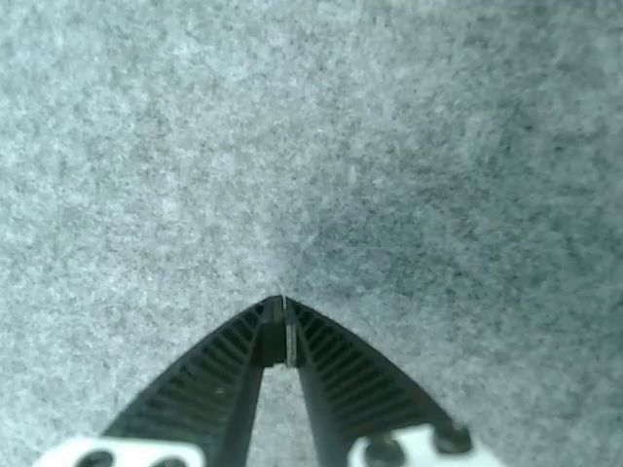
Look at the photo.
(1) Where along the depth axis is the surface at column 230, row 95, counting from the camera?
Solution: 122 millimetres.
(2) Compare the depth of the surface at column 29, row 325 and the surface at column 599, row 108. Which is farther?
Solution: The surface at column 29, row 325.
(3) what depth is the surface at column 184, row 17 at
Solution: 118 millimetres.
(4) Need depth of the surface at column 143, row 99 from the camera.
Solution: 124 millimetres.
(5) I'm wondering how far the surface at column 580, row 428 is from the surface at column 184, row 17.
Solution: 166 millimetres.
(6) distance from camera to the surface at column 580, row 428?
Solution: 134 millimetres.
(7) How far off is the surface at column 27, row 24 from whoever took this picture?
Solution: 123 millimetres.
